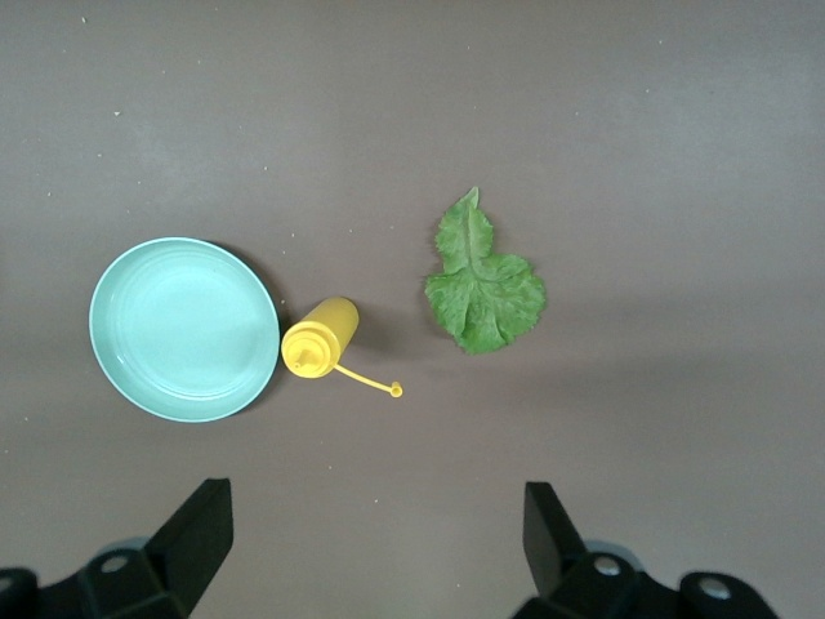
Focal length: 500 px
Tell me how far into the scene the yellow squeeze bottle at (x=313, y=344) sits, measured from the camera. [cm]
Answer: Maybe 39cm.
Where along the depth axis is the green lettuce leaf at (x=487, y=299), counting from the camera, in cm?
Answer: About 53cm from the camera.
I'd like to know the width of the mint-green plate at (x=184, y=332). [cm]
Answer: It measures about 20cm.
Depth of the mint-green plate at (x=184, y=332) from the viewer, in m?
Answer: Maybe 0.54m.
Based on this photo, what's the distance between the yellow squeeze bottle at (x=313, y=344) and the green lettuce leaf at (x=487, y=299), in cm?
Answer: ~21cm
